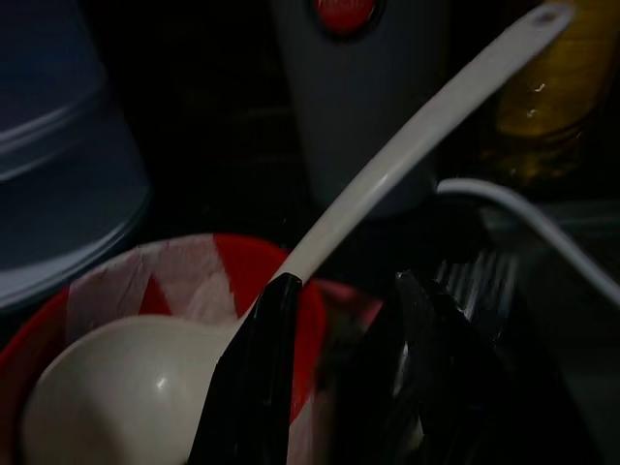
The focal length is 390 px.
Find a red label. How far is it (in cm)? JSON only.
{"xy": [343, 16], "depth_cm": 22.6}
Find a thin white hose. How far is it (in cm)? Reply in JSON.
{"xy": [489, 191], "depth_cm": 33.2}
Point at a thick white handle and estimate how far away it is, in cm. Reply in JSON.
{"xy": [533, 33], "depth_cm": 14.2}
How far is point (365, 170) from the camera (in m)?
0.149
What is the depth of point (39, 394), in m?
0.152
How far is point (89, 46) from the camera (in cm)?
27.8
